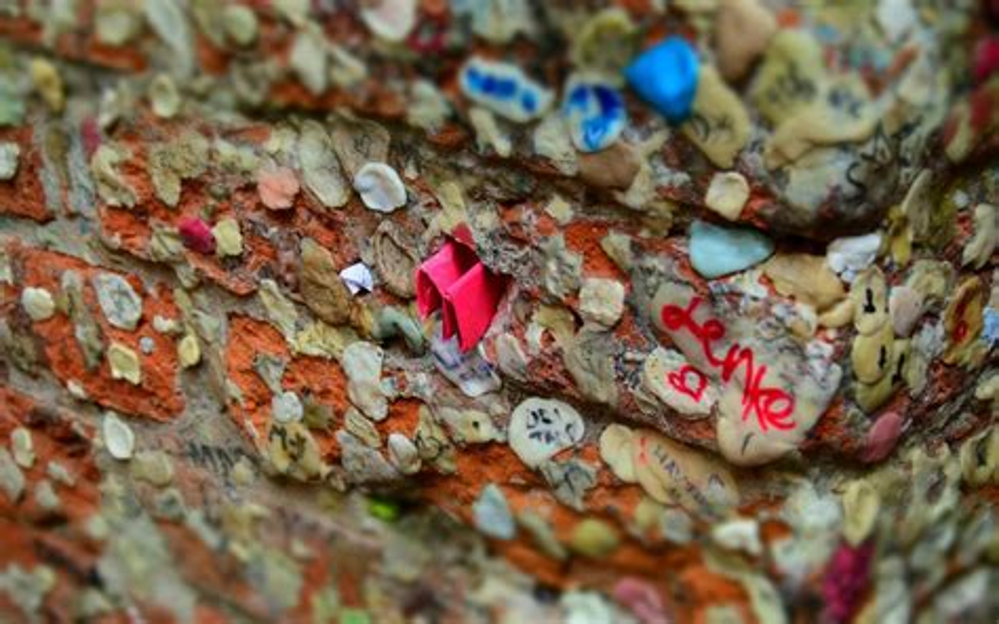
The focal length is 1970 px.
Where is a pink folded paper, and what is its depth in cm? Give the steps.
Pixel: (458, 291)
Endpoints: (441, 247), (477, 342)
Apparent size = sqrt((477 - 441)^2 + (342 - 247)^2) = 102 px
True size ≈ 4.2 cm
Depth = focal length * true size / apparent size = 1970 * 4.2 / 102 = 81.1 cm
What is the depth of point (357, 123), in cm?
80.4
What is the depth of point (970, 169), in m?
0.748
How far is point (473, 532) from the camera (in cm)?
89.5
